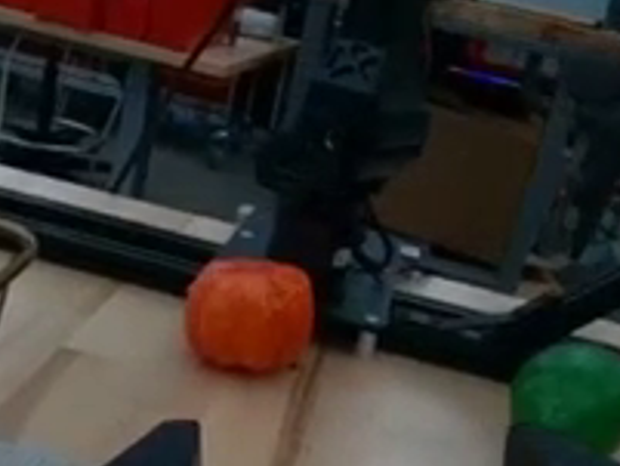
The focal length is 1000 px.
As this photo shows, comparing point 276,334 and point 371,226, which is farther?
point 371,226

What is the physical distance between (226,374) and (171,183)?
9.620 ft

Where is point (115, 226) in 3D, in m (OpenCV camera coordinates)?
(-0.143, -0.004, 0.732)

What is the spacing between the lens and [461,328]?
2.213 ft

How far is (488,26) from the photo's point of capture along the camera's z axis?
2312 millimetres

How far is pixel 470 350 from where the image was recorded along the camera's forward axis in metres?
0.67

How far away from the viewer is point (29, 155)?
349.9 cm

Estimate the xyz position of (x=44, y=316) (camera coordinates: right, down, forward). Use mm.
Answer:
(-162, 51, 603)

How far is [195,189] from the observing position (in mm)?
3457

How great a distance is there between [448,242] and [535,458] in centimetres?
282.3

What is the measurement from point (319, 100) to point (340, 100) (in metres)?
0.01

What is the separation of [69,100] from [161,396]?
3243 millimetres

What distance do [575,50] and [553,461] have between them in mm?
2363

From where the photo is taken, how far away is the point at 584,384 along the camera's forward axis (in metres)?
0.55

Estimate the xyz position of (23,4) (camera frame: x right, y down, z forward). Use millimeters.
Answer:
(-640, -506, 2238)

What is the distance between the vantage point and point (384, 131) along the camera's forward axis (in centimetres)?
61.5

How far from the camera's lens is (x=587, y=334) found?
742mm

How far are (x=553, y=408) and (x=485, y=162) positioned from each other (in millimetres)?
2327

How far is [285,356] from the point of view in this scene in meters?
0.58
